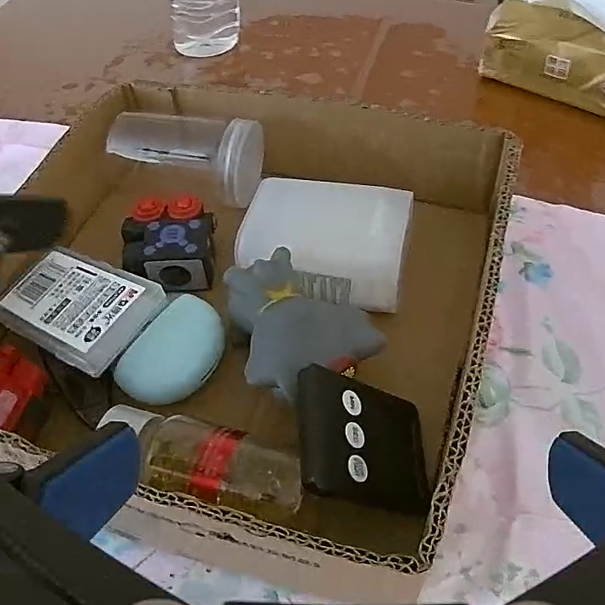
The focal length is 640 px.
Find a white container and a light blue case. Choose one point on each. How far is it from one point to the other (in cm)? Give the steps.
White container: at (341, 233), depth ≈ 31.3 cm
Light blue case: at (180, 345), depth ≈ 28.9 cm
Gap in the image plane ≈ 9.2 cm
Depth gap = 31.3 - 28.9 = 2.4 cm
Total distance = √(gap in the image plane² + depth gap²) = √(9.2² + 2.4²) = 9.5 cm
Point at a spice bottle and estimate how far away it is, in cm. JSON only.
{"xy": [213, 464], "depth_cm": 22.9}
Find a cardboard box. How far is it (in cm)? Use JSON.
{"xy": [341, 549], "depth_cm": 19.0}
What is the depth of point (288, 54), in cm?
53.6
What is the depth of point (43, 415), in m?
0.28
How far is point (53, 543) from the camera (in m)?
0.07
